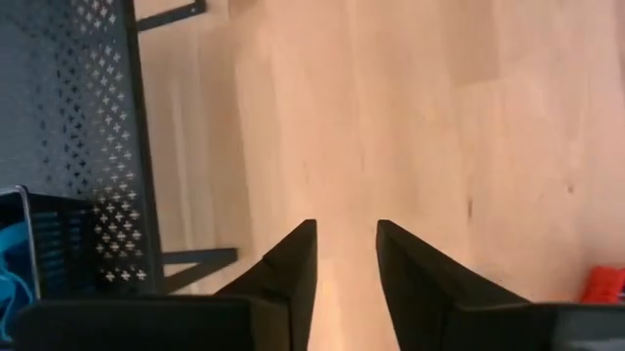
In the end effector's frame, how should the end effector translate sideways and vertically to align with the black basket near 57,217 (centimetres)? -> Left: 22.4 centimetres / down: 6.3 centimetres.
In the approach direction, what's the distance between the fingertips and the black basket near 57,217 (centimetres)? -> 13.4 centimetres.
